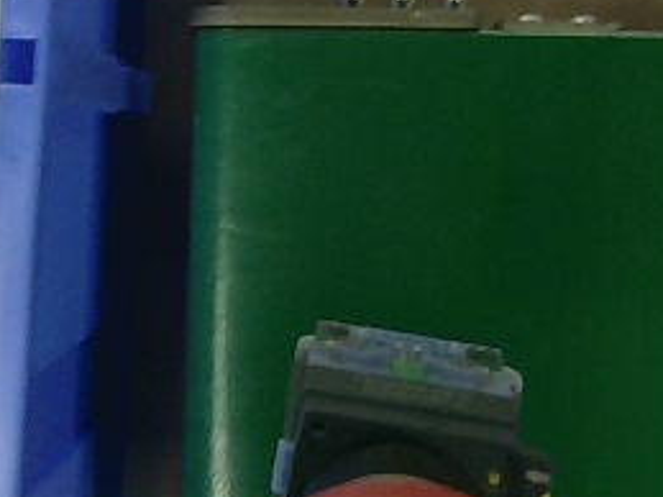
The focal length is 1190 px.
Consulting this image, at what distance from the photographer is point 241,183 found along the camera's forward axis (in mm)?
326

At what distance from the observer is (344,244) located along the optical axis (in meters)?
0.326

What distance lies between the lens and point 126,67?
0.357 m

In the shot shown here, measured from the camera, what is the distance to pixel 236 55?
0.324 metres

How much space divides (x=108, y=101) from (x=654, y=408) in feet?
0.571

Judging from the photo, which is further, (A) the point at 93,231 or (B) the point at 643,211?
(A) the point at 93,231

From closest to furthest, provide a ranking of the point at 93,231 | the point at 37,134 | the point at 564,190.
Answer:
1. the point at 37,134
2. the point at 564,190
3. the point at 93,231

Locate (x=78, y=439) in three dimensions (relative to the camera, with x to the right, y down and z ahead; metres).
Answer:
(-0.079, 0.059, 0.371)

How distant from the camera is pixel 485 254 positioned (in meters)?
0.326

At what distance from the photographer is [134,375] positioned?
1.310 ft

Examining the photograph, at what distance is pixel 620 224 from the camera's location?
32.5cm

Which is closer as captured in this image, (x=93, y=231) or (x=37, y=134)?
(x=37, y=134)

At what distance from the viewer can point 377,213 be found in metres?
0.326

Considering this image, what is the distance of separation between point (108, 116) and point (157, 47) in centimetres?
3.1

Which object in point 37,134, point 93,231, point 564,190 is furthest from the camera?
point 93,231

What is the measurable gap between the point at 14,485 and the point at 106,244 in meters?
0.140

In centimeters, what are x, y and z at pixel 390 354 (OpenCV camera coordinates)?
(0.9, 1.7, 19.0)

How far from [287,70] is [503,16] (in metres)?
0.102

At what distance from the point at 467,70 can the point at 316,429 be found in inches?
6.71

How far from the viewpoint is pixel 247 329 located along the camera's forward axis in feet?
1.076

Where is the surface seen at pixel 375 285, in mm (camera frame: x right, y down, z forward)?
(12, 10, 327)

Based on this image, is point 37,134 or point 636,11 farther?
point 636,11
